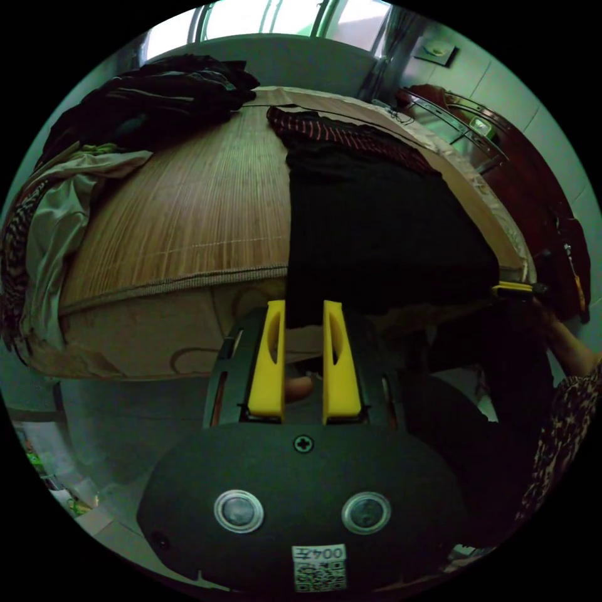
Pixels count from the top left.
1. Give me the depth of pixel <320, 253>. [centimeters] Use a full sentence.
The depth of pixel <320, 253> is 18.7 cm.
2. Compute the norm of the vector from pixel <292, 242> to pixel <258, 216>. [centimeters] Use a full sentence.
The distance from pixel <292, 242> to pixel <258, 216> is 6.0 cm.
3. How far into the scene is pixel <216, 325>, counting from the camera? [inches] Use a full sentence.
Relative to the camera, pixel <216, 325> sits at a depth of 7.2 in.
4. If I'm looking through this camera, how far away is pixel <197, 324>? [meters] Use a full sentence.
In this image, the depth of pixel <197, 324> is roughly 0.176 m.
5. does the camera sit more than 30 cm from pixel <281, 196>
no
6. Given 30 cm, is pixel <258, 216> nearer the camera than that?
yes
